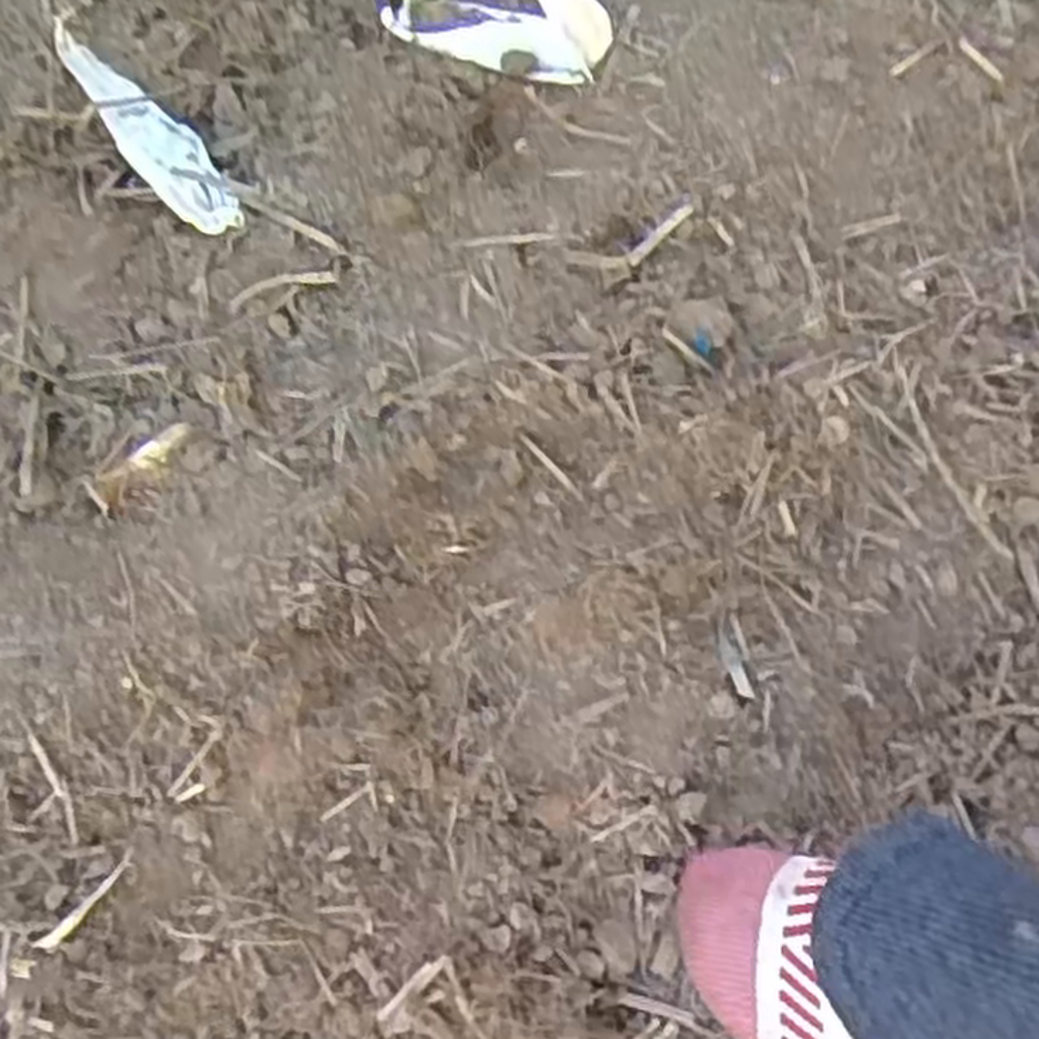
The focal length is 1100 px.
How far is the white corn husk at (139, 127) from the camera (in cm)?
61.7
